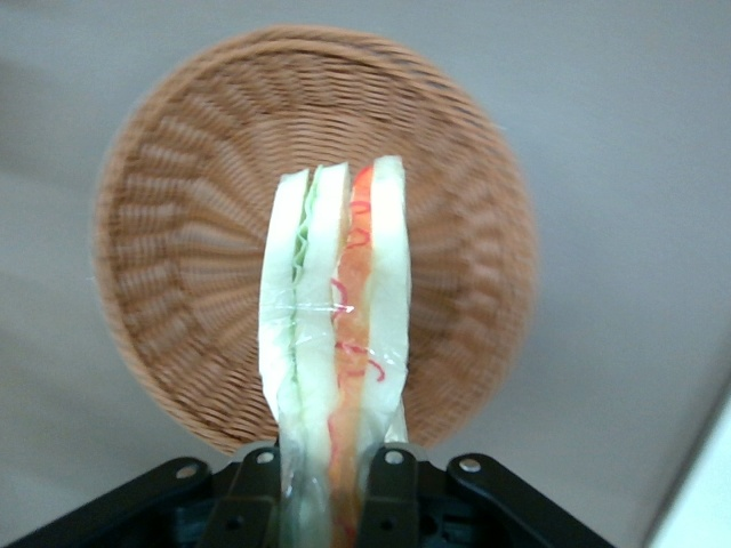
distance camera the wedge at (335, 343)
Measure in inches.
The camera is separated from the wedge at (335, 343) by 5.1 in.
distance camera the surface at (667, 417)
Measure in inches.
The camera is separated from the surface at (667, 417) by 13.0 in.
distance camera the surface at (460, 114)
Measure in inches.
The camera is separated from the surface at (460, 114) by 10.1 in.
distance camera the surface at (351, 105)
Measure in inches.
The camera is separated from the surface at (351, 105) by 11.8 in.
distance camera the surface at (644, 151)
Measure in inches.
The camera is separated from the surface at (644, 151) by 11.8 in.
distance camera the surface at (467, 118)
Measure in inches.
The camera is separated from the surface at (467, 118) by 10.0 in.
